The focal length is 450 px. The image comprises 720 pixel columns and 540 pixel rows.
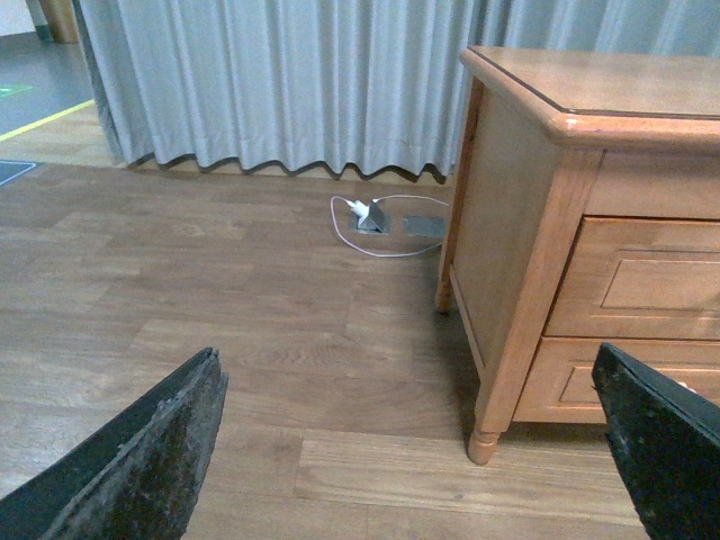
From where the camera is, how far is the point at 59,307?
952 mm

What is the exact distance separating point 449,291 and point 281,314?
35.8 cm

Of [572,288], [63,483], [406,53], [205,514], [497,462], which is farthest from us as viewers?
[406,53]

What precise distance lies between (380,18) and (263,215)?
0.67 meters

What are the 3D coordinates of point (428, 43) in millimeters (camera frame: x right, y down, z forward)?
(205, -700, 1338)

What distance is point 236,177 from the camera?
1574 mm

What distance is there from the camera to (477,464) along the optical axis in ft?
2.17

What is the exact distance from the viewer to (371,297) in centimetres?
101.7

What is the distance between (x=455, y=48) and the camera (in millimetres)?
1360

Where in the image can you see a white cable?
(357, 207)

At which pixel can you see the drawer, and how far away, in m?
[653,281], 0.459 m

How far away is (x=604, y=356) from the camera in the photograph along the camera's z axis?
9.6 cm

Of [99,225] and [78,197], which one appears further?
[78,197]

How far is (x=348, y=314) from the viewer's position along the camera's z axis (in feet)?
3.17

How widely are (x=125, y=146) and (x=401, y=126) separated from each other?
0.94 meters

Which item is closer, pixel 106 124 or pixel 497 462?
pixel 497 462

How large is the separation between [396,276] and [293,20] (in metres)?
0.84

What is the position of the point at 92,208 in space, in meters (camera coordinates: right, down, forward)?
(-0.800, -0.204, 1.336)

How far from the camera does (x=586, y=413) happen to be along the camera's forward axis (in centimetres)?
58.0
